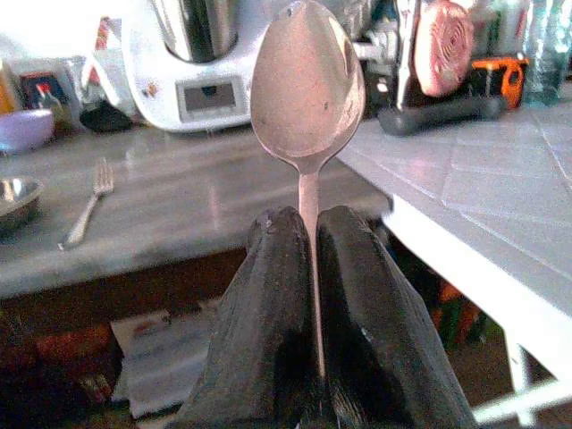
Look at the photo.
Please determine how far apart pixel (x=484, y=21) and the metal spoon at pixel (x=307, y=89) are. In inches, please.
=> Approximately 27.5 in
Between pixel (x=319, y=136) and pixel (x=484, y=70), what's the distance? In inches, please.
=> Approximately 23.0 in
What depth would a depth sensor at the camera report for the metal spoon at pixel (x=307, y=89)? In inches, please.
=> Approximately 4.9 in
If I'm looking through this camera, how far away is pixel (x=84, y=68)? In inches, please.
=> Approximately 31.4 in
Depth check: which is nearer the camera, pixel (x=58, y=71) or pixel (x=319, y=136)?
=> Pixel (x=319, y=136)
